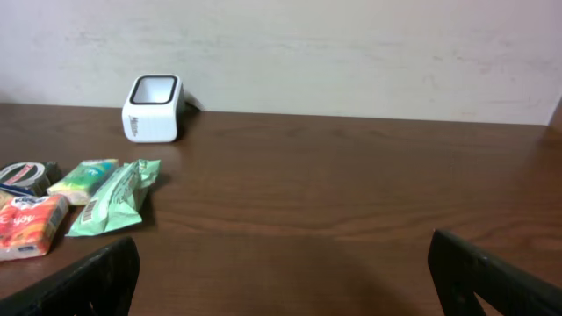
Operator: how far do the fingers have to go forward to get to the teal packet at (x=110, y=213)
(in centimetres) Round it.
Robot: About 17 centimetres.
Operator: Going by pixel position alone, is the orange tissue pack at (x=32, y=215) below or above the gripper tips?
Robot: Above.
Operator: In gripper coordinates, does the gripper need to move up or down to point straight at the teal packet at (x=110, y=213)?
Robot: Down.
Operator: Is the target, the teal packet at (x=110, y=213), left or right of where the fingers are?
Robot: Left.
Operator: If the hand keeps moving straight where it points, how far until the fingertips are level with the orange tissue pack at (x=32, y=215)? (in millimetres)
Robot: About 170 millimetres.
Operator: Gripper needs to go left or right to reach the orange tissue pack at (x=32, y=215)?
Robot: Left.
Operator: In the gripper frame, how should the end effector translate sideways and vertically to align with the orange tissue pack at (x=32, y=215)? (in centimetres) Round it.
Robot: Left 26 centimetres and down 11 centimetres.
